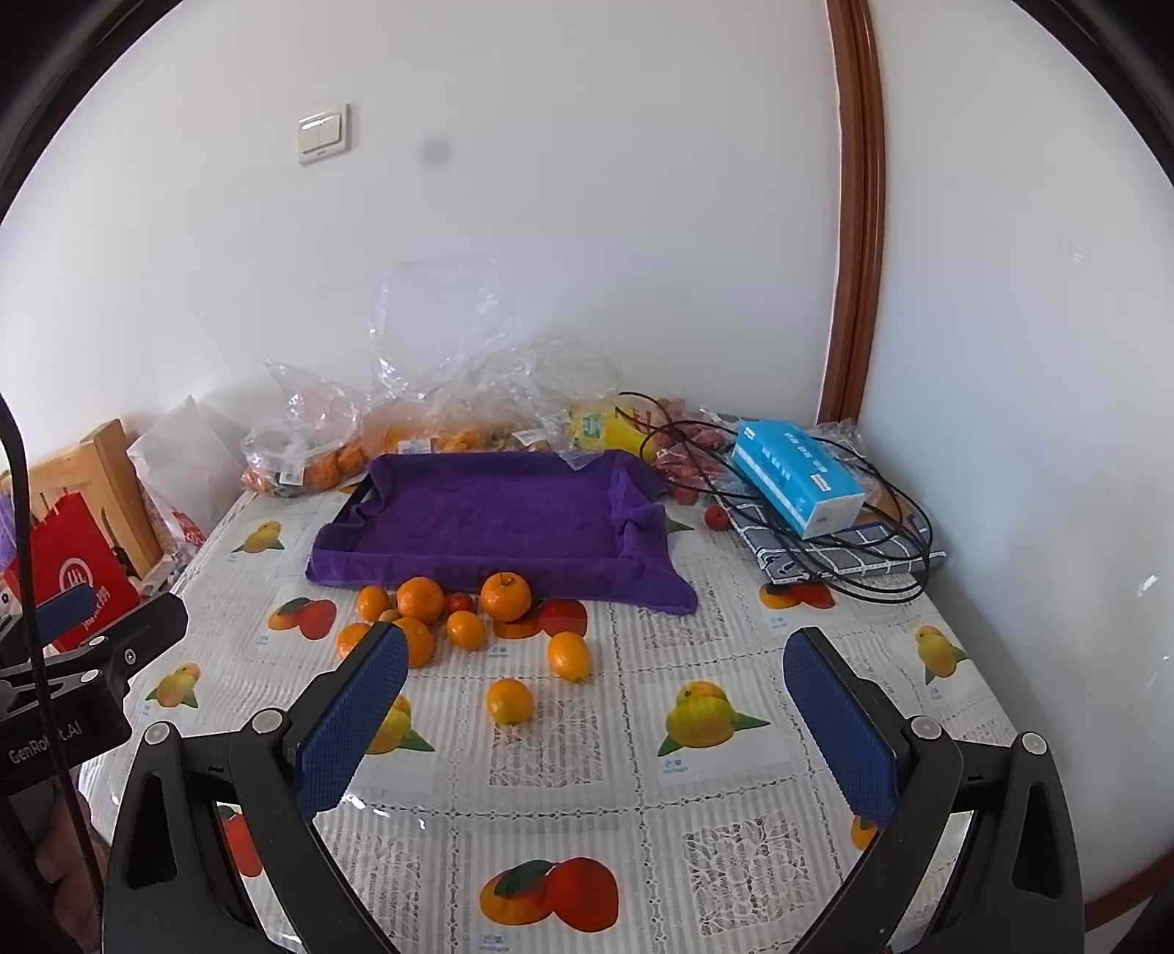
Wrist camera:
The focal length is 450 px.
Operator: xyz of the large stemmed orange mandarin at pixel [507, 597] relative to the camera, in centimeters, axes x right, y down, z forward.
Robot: -7.4, 8.2, 36.7
